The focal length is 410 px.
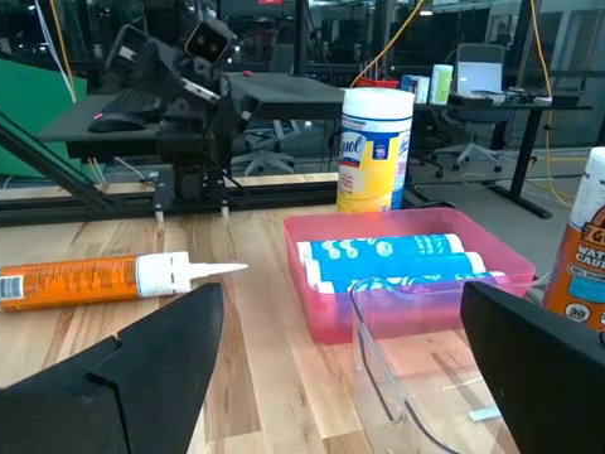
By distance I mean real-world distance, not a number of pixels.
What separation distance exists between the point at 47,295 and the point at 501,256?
50.7 cm

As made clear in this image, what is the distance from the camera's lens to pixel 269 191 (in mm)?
780

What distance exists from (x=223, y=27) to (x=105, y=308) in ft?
1.176

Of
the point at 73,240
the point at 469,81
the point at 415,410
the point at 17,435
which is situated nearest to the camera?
the point at 17,435

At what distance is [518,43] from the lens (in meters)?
3.625

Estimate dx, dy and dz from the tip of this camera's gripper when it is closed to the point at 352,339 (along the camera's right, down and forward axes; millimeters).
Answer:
(38, 97, 311)

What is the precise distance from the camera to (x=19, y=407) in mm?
42

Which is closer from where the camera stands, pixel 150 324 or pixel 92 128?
pixel 150 324

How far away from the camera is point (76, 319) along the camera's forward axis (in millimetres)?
441

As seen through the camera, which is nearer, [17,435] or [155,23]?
[17,435]

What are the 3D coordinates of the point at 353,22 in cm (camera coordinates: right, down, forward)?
(48.9, -195.6, 389.7)

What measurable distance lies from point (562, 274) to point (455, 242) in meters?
0.222

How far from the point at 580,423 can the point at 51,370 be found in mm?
85

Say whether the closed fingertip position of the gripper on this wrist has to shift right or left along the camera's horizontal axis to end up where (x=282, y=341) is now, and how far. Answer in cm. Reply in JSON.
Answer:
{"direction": "left", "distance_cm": 3.3}

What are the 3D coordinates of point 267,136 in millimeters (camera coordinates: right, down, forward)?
(-309, -811, 3712)

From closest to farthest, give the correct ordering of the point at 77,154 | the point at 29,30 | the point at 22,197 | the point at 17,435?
the point at 17,435 < the point at 22,197 < the point at 77,154 < the point at 29,30

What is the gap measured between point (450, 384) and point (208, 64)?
44.8 centimetres

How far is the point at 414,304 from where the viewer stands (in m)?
0.392

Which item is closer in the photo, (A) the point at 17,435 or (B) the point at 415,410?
(A) the point at 17,435

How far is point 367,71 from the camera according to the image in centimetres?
255.6

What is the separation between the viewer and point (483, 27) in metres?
3.696

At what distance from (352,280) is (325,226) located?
95 millimetres

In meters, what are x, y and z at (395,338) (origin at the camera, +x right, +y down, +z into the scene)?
(0.097, 0.117, 0.426)

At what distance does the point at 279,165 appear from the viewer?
3571 mm

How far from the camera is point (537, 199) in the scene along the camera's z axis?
3280 millimetres

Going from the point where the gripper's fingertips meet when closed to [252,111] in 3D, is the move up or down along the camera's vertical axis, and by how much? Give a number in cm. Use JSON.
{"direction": "up", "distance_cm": 17.0}

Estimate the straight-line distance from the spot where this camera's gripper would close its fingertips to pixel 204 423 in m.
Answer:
0.275
